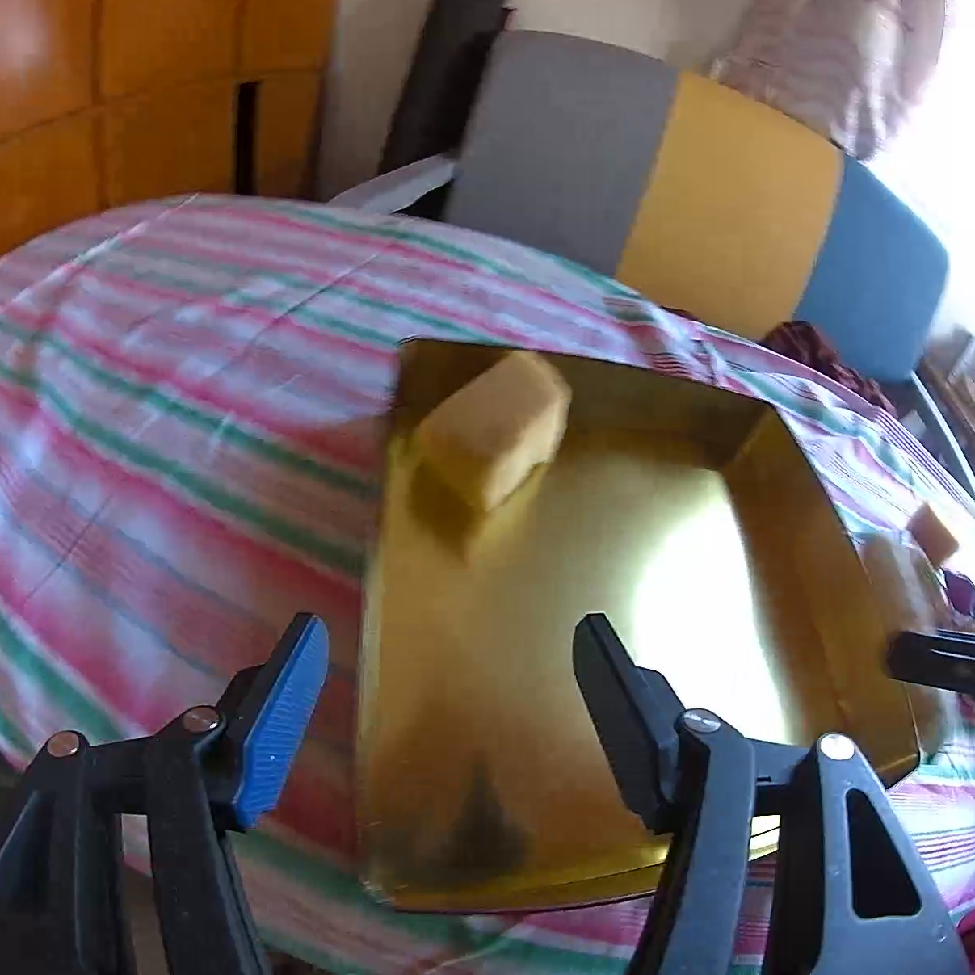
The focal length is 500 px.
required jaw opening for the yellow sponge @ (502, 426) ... 5.7 cm
